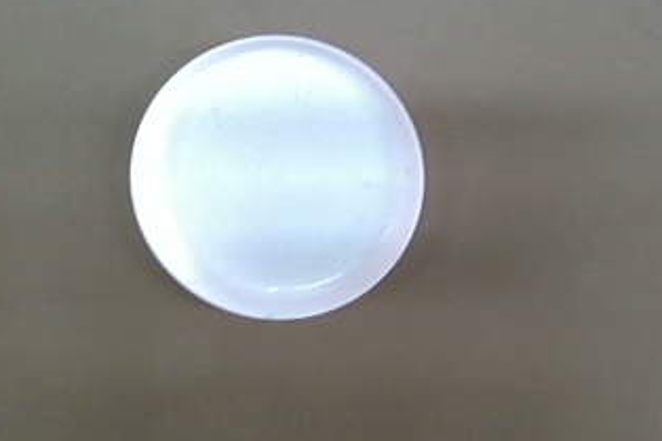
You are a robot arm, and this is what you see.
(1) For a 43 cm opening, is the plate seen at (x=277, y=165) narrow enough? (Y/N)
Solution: Y.
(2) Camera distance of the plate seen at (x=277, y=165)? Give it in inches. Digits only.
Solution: 20.9
